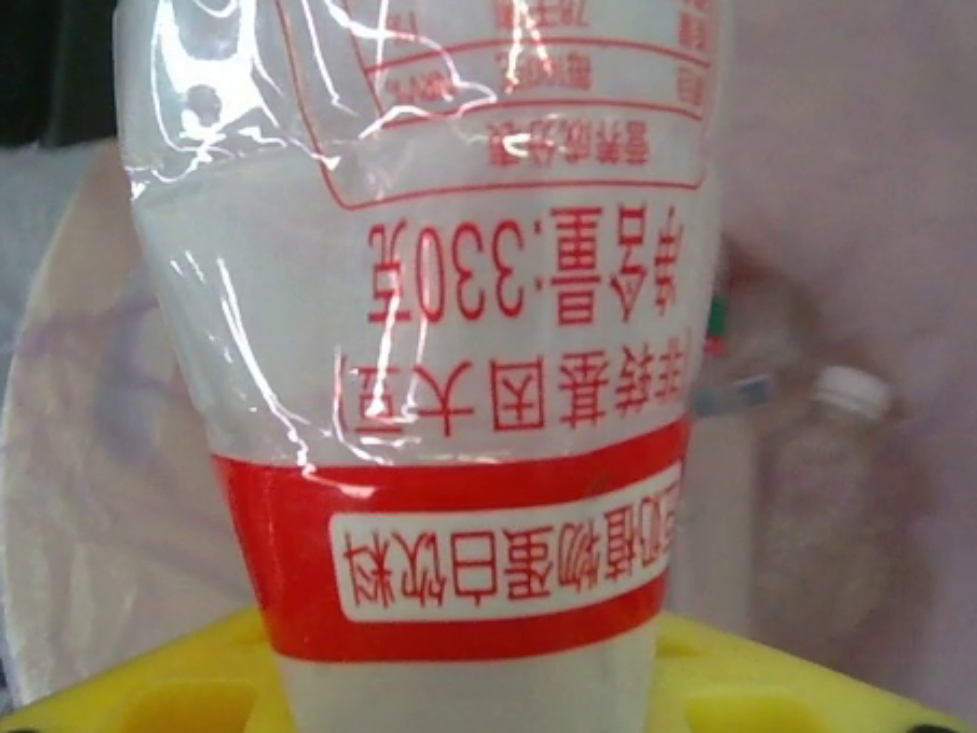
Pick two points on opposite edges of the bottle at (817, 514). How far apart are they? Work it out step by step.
Actual size ≈ 5.7 cm
Edges: (758, 514), (883, 515)
Size in pixels = √((883 − 758)² + (515 − 514)²) = 125 px
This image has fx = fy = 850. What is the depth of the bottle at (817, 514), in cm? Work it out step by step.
Depth = focal length × actual size ÷ size in pixels = 850 × 5.7 ÷ 125 = 38.8 cm
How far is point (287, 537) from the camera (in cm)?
6.4
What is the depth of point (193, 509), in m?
0.265
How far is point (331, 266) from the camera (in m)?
0.062
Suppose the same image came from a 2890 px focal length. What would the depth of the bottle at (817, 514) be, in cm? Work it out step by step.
Depth = focal length × actual size ÷ size in pixels = 2890 × 5.7 ÷ 125 = 131.8 cm
